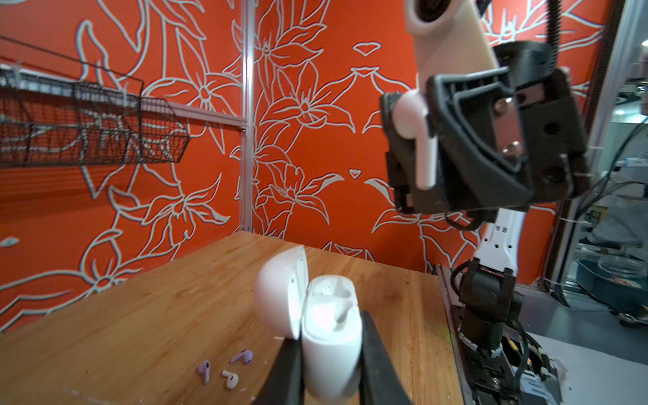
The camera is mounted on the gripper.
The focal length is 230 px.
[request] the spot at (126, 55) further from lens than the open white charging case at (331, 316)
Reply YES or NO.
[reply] YES.
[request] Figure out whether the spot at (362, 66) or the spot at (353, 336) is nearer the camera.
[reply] The spot at (353, 336).
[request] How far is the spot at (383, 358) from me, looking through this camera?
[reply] About 65 millimetres.
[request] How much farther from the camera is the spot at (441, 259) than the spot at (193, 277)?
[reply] About 168 millimetres.
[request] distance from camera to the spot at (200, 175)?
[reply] About 733 millimetres.
